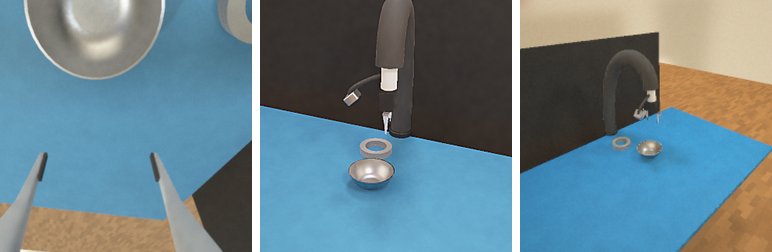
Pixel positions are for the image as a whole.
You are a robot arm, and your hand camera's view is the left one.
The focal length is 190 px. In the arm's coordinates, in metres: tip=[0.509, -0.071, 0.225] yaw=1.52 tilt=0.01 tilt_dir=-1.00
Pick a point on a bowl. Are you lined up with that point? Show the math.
Bowl: pixel (94, 33)
Where the gripper would land: (100, 46)
Error right in the picture: about -0.008 m
Error up in the picture: about 0.014 m
Picture right, in the arm's axes = (cos(yaw), sin(yaw)) = (cos(1.52), sin(1.52)) = (0.051, 0.999)
Picture up, in the arm's axes = (-sin(yaw), cos(yaw)) = (-0.999, 0.051)
Move = error right * picture right + error up * picture up = -0.008 * (0.051, 0.999) + 0.014 * (-0.999, 0.051) = (-0.014, -0.007) m
Goal = tip + move = (0.509, -0.071) + (-0.014, -0.007) = (0.495, -0.078) m
Length of the move = sqrt((-0.014)^2 + (-0.007)^2) = 0.016 m
Lined up (within 0.02 m)? 0.016 < 0.02, so yes
